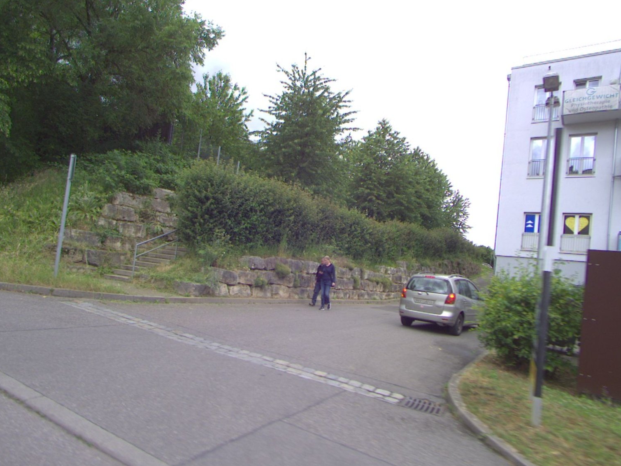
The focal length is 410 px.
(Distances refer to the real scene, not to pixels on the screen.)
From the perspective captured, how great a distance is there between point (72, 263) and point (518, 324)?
11.4 metres

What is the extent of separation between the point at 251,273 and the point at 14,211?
7346 millimetres

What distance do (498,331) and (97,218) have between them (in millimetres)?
11641

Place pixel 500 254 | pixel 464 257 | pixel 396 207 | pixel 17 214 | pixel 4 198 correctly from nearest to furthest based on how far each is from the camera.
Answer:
1. pixel 17 214
2. pixel 4 198
3. pixel 500 254
4. pixel 396 207
5. pixel 464 257

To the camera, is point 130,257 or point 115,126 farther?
point 115,126

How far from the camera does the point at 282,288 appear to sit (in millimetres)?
13749

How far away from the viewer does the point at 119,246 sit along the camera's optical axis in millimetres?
12906

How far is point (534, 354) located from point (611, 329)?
123 cm

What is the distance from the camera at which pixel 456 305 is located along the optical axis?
11.0 m

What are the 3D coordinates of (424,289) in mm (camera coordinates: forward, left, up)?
(12120, -3384, -1619)

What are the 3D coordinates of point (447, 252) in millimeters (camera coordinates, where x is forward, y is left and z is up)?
(38092, -12797, -1828)

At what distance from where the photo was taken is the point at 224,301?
11085 mm

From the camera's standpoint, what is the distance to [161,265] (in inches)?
472

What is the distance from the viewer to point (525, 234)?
25.2 metres

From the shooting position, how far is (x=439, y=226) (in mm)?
44061

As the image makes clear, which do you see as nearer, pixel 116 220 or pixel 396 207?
pixel 116 220

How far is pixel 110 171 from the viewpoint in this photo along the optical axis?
14160mm

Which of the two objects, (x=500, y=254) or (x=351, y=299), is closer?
(x=351, y=299)

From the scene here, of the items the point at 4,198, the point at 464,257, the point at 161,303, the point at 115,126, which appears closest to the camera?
the point at 161,303

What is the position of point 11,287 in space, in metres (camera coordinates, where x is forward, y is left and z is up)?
(7.95, 5.95, -1.05)

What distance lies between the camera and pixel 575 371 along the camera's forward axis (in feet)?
21.7

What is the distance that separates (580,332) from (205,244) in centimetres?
942

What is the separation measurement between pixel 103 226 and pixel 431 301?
1021 cm
